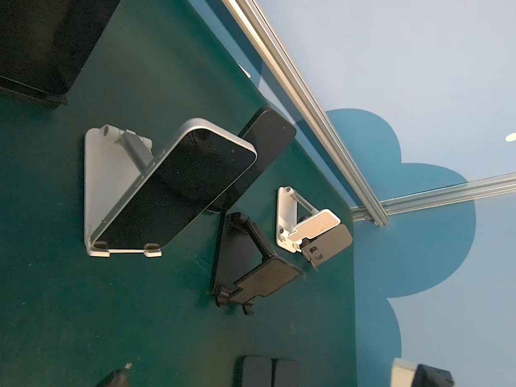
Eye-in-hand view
As seen from the camera, a string stretched from the silver-edged phone at (x=179, y=188) to the gripper would run in which direction, left or right?
Answer: right
If the silver-edged phone at (x=179, y=188) were slid straight up to the top edge of the photo, would it still be in the right half?
Answer: no
